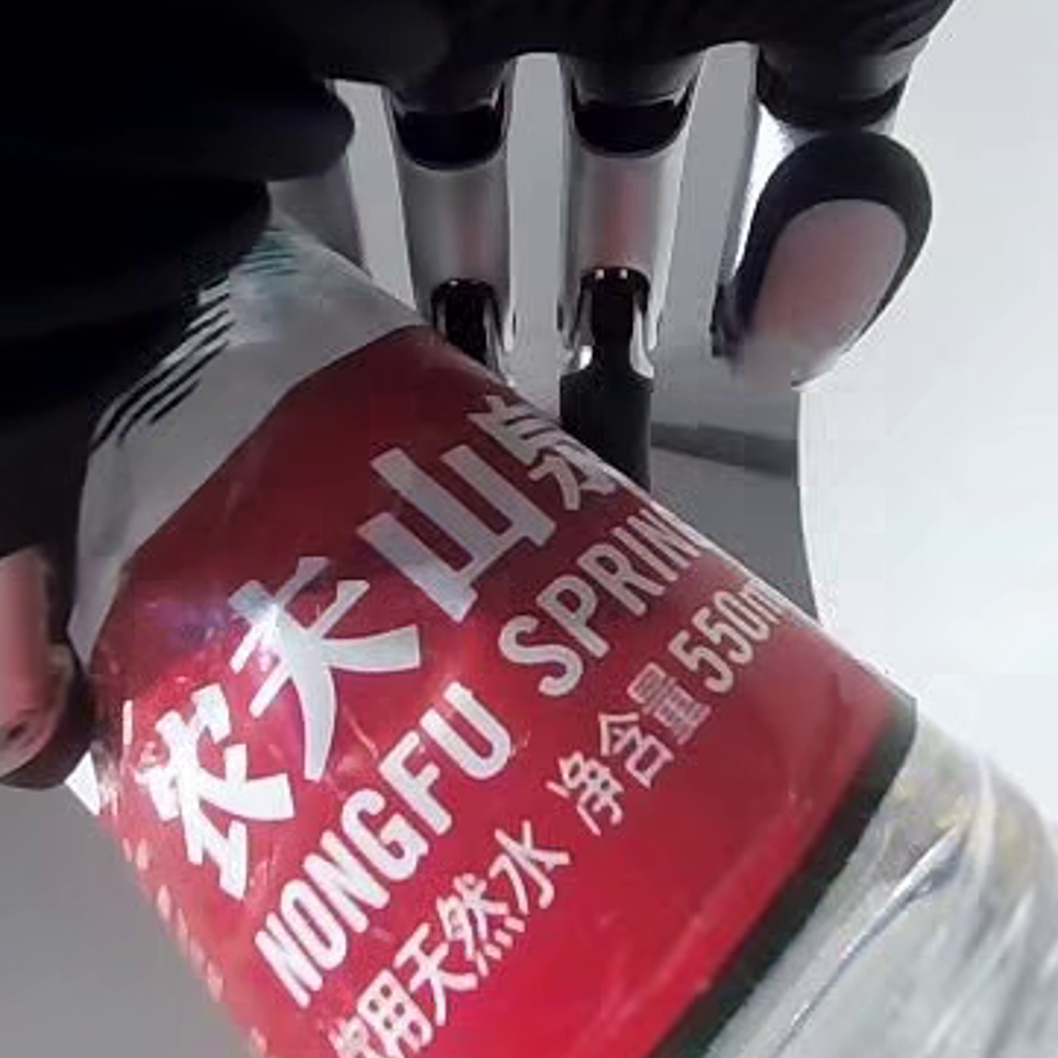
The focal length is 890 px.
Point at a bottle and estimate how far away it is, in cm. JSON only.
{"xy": [540, 842], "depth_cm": 7.6}
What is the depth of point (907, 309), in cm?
42.2
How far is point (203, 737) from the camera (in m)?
0.083
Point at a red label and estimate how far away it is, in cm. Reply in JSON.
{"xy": [473, 754], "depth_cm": 7.7}
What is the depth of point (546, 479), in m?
0.091
